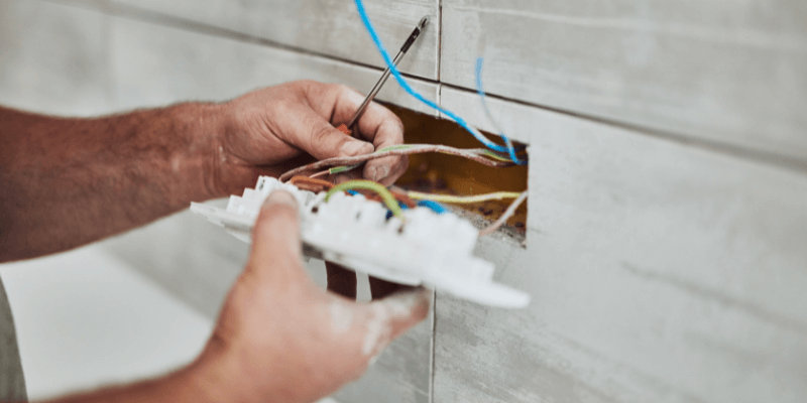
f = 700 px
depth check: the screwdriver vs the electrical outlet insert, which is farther The screwdriver
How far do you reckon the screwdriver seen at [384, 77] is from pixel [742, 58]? 18.6 cm
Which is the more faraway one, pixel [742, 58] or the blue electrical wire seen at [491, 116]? The blue electrical wire seen at [491, 116]
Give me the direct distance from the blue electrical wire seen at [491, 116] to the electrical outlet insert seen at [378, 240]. 11.3 cm
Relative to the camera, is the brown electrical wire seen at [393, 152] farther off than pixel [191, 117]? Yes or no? No
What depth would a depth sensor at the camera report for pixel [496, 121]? 36.3 cm
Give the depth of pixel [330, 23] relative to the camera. 43.0 cm
